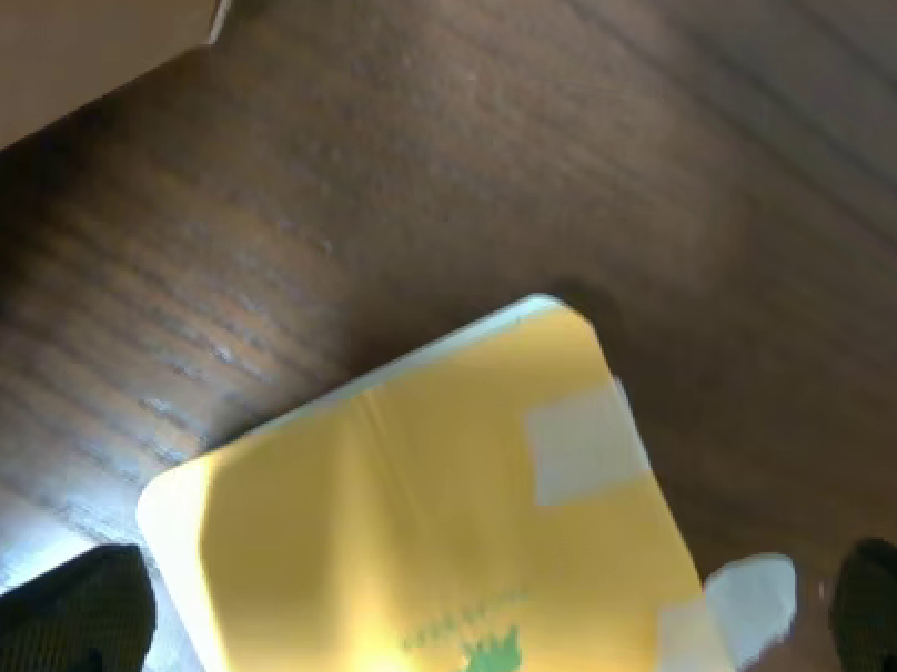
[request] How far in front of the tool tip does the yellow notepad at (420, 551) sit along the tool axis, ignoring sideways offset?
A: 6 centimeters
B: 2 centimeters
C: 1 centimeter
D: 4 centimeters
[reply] B
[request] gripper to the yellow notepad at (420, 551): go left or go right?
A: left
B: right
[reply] A
